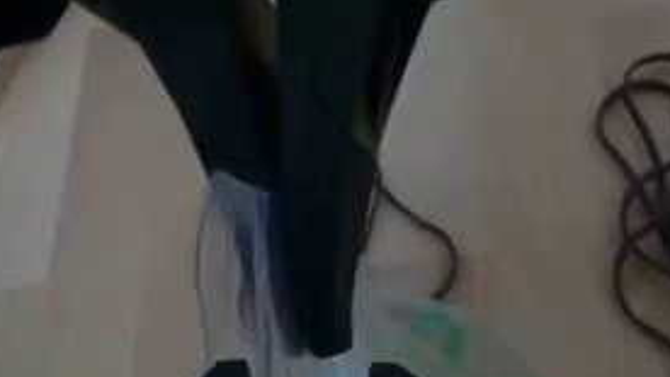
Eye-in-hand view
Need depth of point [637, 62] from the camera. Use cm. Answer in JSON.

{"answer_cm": 29.6}

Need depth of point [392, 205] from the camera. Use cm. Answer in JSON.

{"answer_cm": 28.8}

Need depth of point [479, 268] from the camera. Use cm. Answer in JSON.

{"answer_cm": 26.8}

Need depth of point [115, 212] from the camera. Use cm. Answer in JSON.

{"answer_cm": 31.5}

